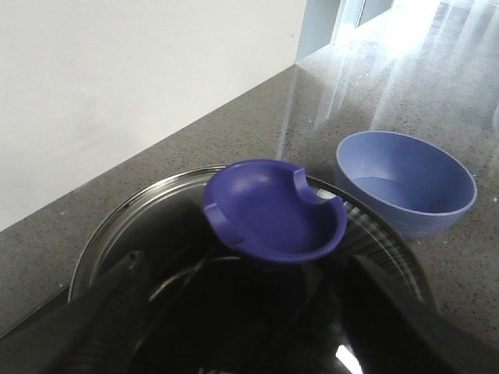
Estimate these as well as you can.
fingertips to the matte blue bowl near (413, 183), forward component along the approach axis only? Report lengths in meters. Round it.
0.34 m.

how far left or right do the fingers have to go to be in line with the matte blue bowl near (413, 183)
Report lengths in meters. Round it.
Right 0.21 m.

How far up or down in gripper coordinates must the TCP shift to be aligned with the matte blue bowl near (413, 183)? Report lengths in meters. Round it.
Down 0.11 m.

